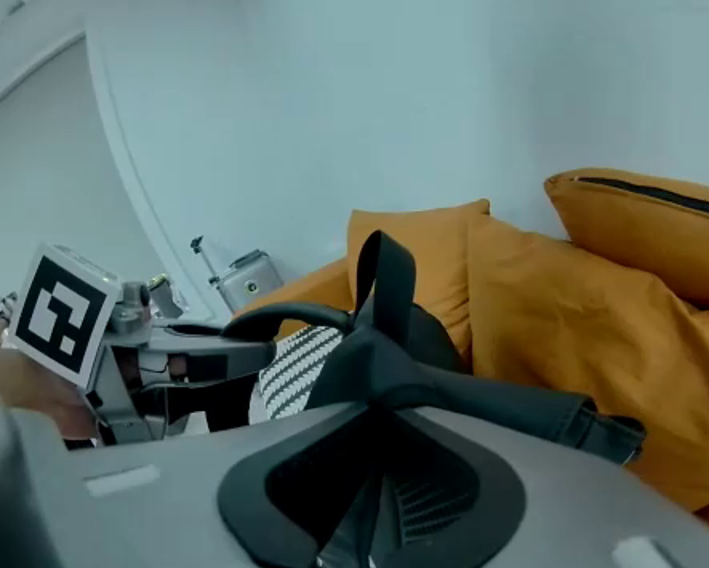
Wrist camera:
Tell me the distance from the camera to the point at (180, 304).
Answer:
1560 millimeters.
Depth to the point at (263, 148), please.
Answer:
Roughly 1440 millimeters.
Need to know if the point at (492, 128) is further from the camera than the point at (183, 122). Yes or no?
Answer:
no
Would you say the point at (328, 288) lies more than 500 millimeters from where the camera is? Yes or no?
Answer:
yes
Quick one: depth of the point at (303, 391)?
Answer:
652 millimeters from the camera.
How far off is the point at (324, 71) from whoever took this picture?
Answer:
That's 816 millimeters.
